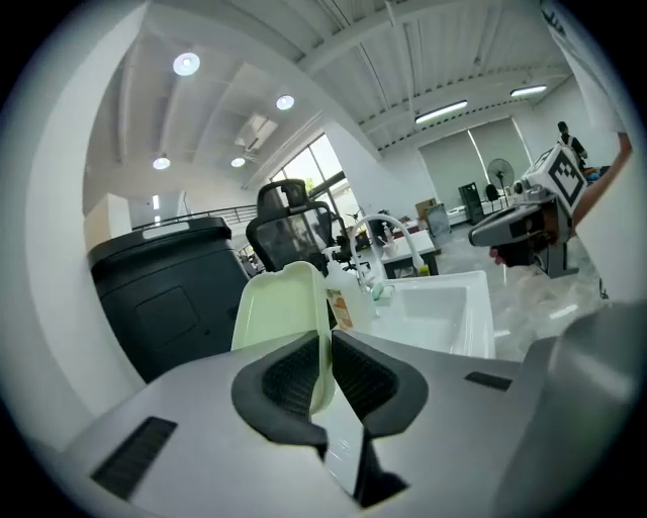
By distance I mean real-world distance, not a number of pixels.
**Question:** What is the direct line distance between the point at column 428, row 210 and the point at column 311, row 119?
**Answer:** It's about 4.78m.

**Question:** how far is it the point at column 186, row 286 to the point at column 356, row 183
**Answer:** Looks like 5.30m.

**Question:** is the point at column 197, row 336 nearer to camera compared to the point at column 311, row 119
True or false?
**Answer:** True

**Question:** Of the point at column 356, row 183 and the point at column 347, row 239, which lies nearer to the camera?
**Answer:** The point at column 347, row 239 is the nearer one.

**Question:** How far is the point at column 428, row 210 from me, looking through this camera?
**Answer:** 3.64m.

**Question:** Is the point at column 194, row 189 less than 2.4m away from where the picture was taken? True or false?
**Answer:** False

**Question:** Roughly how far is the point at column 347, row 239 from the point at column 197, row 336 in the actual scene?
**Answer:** 2.34m or so.

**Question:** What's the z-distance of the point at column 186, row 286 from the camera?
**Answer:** The point at column 186, row 286 sits about 0.36m away.

